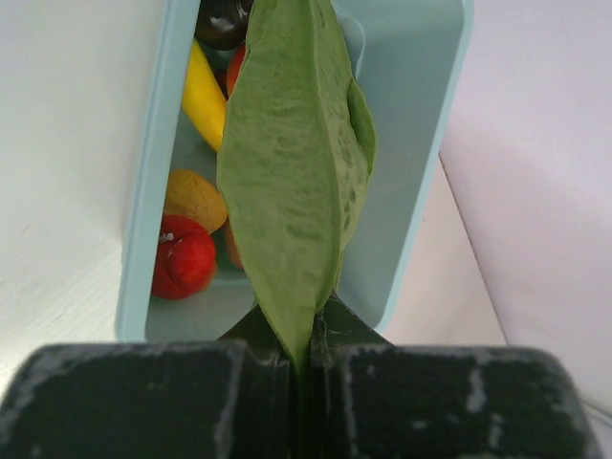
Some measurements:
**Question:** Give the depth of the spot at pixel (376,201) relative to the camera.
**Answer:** ~324 millimeters.

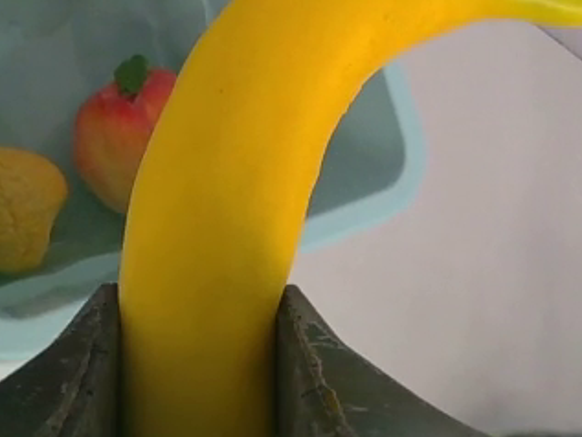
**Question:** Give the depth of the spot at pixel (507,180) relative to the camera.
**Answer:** ~578 millimeters.

